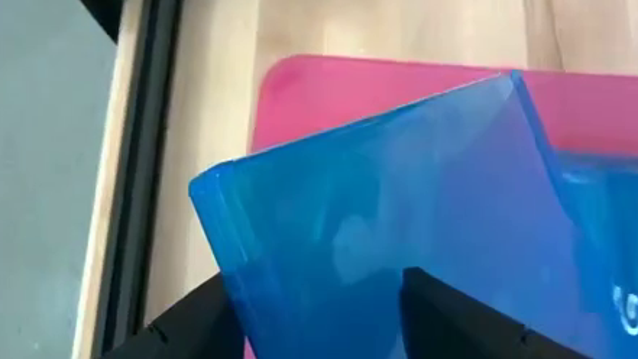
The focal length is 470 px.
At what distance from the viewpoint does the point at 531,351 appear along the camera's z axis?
0.069 meters

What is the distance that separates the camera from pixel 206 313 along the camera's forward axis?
0.076 metres

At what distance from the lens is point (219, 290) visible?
0.087 meters

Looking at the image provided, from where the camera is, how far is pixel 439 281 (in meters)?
0.098

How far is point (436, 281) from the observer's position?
98 mm

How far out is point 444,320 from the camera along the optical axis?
8.3 centimetres

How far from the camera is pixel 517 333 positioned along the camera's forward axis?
75 mm

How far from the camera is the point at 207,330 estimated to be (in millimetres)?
71

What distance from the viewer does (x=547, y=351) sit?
69mm
